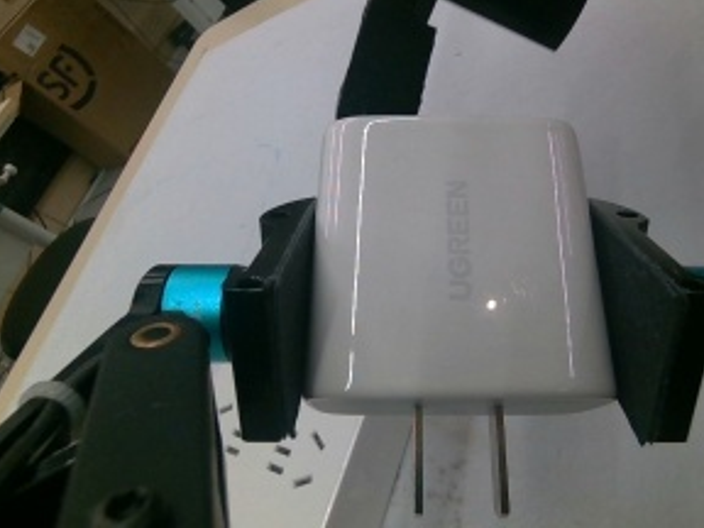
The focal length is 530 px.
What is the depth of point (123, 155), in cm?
230.8
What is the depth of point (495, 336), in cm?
8.3
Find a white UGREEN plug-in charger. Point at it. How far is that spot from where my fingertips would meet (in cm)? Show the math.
Where the fingertips would meet: pixel (446, 270), depth ≈ 11.4 cm
White UGREEN plug-in charger: pixel (460, 326), depth ≈ 8.3 cm
Forward = object depth − fingertip depth = 8.3 − 11.4 = -3.1 cm
Right of the fingertips ≈ 0.0 cm
Down from the fingertips ≈ 0.7 cm
Distance = √(forward² + right² + down²) = √((-3.1)² + 0.0² + 0.7²) = 3.2 cm
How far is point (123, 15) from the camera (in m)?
2.406
